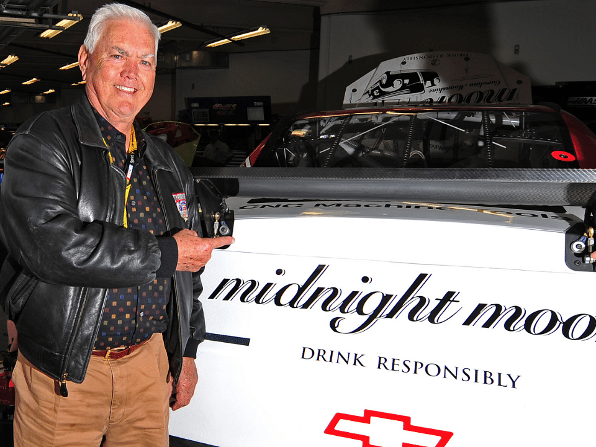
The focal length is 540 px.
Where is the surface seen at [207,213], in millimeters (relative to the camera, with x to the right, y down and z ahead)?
(-289, -33, 1728)

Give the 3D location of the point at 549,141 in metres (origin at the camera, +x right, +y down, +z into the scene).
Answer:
(1.26, -0.41, 2.72)

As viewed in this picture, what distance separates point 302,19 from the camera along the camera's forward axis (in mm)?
13853

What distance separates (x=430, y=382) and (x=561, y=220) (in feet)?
1.85

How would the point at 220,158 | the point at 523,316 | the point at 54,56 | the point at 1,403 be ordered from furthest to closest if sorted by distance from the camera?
1. the point at 54,56
2. the point at 220,158
3. the point at 1,403
4. the point at 523,316

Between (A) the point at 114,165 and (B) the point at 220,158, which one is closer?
(A) the point at 114,165

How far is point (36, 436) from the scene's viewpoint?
150cm

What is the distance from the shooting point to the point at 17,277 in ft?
4.85

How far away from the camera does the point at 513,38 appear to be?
9840 mm

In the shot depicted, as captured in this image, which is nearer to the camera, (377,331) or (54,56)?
(377,331)

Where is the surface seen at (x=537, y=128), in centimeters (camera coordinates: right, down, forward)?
(122, -48, 278)

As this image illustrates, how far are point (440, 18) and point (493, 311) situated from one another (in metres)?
10.1

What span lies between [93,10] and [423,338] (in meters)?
12.2

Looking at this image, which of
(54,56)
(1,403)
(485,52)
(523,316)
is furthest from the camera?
(54,56)

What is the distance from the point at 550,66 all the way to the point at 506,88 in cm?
663

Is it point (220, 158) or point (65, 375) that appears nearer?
point (65, 375)

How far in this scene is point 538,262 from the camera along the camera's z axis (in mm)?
1292

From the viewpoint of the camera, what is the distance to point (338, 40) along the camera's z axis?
34.9 ft

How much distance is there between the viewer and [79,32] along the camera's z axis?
48.9ft

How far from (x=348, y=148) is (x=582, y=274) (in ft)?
5.93

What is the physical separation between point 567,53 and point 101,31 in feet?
33.1

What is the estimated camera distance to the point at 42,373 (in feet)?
4.87

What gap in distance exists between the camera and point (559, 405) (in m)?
1.27
